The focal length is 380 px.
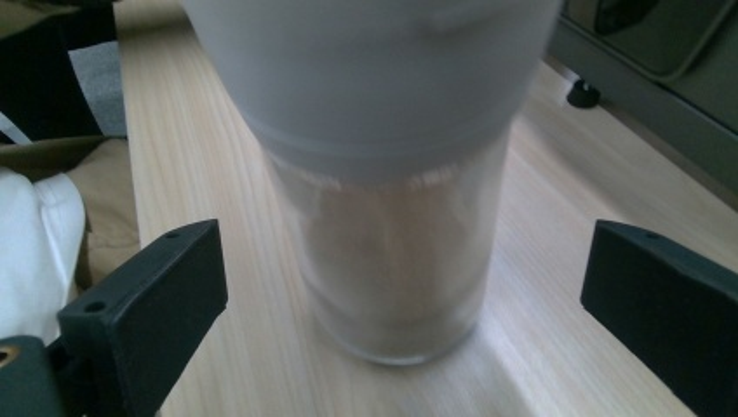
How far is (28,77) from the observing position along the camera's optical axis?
12.16 inches

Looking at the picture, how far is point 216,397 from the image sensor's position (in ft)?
0.411

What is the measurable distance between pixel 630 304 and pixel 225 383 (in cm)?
12.1

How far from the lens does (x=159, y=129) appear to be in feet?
0.665

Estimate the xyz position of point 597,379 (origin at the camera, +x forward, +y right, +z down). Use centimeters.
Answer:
(12.3, 7.5, 5.6)

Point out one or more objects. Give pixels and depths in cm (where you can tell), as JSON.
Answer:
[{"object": "tray", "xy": [643, 79]}, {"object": "jar", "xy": [397, 218]}, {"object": "sleeve", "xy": [42, 226], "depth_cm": 20.3}]

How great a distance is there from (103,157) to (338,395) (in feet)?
0.818

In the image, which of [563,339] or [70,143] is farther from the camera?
[70,143]

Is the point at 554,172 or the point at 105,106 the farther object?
the point at 105,106

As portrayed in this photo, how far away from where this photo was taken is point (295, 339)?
0.443ft

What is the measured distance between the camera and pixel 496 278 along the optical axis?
5.62 inches

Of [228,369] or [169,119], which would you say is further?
[169,119]

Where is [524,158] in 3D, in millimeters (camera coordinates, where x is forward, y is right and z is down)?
(176, 73, -23)

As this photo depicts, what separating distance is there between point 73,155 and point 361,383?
288mm

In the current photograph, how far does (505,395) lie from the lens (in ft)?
0.397

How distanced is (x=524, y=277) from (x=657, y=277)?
6.7 cm

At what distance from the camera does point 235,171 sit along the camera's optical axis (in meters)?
0.183

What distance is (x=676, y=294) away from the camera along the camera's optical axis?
0.071 m
